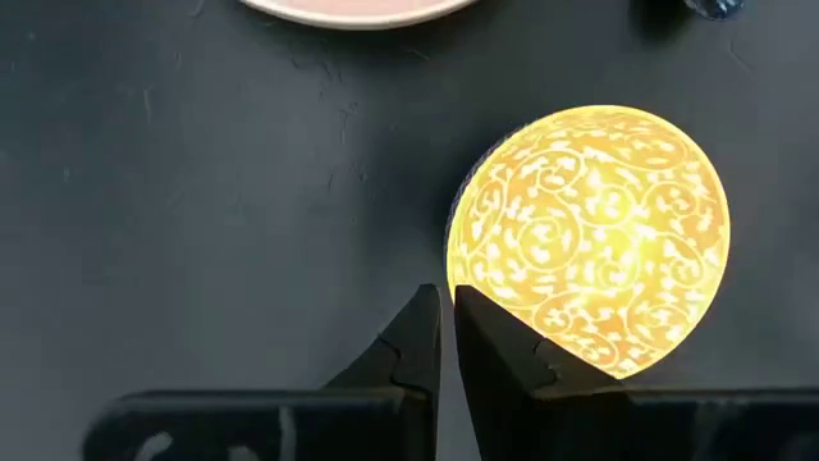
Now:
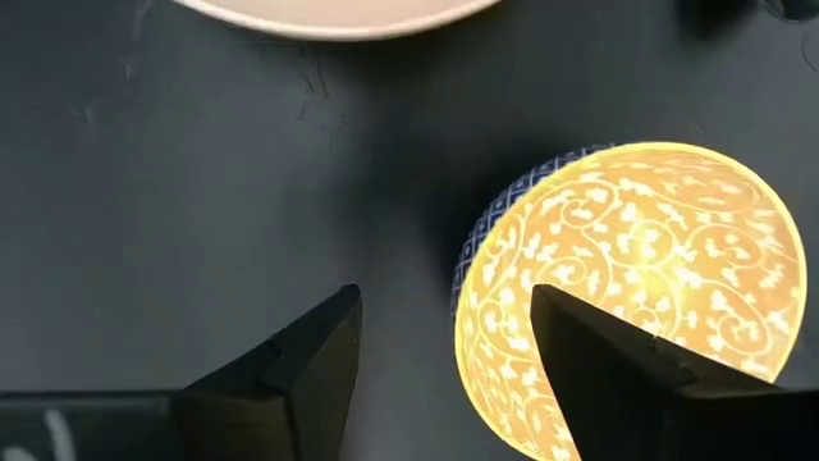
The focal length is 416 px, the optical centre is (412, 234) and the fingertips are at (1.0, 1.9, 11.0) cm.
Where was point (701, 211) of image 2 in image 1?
[650, 172]
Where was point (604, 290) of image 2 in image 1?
[576, 246]
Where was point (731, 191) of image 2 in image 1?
[668, 149]
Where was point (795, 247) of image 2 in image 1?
[717, 191]
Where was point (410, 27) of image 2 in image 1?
[411, 17]
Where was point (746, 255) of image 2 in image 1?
[686, 205]
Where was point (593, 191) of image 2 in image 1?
[563, 159]
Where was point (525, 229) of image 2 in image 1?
[507, 192]
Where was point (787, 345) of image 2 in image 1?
[718, 274]
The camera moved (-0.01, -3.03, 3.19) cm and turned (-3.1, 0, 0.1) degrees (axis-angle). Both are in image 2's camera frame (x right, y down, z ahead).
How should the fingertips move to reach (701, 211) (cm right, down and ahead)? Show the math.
Match in image 1: (650, 172)
Lens distortion: small
With the camera's turn undone = (650, 172) rotated by (3.1, 0, -0.1) degrees = (652, 148)
Disparity in y = 148 − 211 = -63 px
Pixels from centre = 148 − 234 = -86 px
Depth = (focal length × move down − pixels from centre × move ahead) ÷ disparity = (416 × (-3.03) − (-86) × 3.19) ÷ (-63) = (-1260.48 − (-274.34)) ÷ (-63) = -986.14 ÷ (-63) = 15.7 cm
Right of the camera ≈ 11.1 cm
Down from the camera ≈ -0.9 cm
From the fingertips = (right, down, depth) − fingertips = (11.1, -0.9, 15.7) − (1.0, 1.9, 11.0) = (10.1, -2.8, 4.7) cm
Would closing now pinch that exact spot? no
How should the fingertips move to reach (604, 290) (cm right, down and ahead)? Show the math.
Match in image 1: (576, 246)
Lens distortion: small
With the camera's turn undone = (576, 246) rotated by (3.1, 0, -0.1) degrees = (576, 223)
Disparity in y = 223 − 290 = -67 px
Pixels from centre = 223 − 234 = -11 px
Depth = (focal length × move down − pixels from centre × move ahead) ÷ disparity = (416 × (-3.03) − (-11) × 3.19) ÷ (-67) = (-1260.48 − (-35.09)) ÷ (-67) = -1225.39 ÷ (-67) = 18.3 cm
Right of the camera = (x − centre x) × depth ÷ focal length = (604 − 412) × 18.3 ÷ 416 = 8.4 cm
Down from the camera = (y − centre y) × depth ÷ focal length = (290 − 234) × 18.3 ÷ 416 = 2.5 cm
From the fingertips = (right, down, depth) − fingertips = (8.4, 2.5, 18.3) − (1.0, 1.9, 11.0) = (7.4, 0.6, 7.3) cm
Would closing now pinch that exact spot? no
